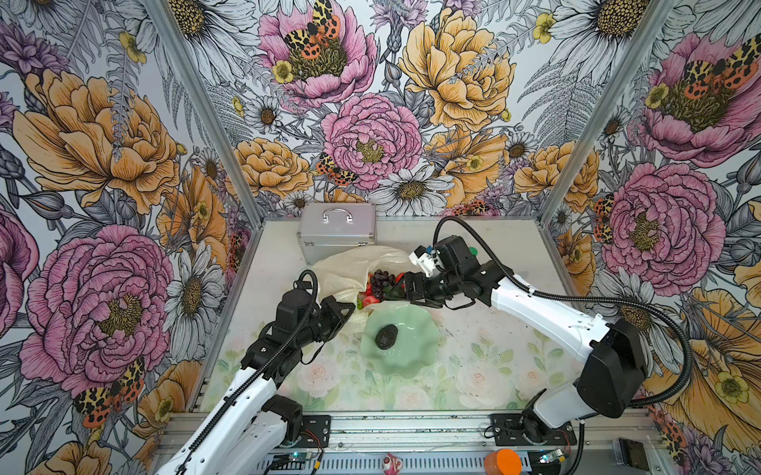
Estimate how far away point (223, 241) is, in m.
1.033
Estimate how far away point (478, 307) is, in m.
0.993
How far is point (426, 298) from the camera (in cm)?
68.6
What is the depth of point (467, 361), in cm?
86.9
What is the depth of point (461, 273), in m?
0.631
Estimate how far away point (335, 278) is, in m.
0.806
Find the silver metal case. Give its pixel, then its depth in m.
(325, 229), 1.009 m
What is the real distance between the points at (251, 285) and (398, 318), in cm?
52.7
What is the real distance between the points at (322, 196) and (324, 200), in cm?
2.3
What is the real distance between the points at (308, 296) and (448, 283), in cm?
30.3
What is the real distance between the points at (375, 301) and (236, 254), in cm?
57.7
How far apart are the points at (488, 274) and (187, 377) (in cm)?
85.7
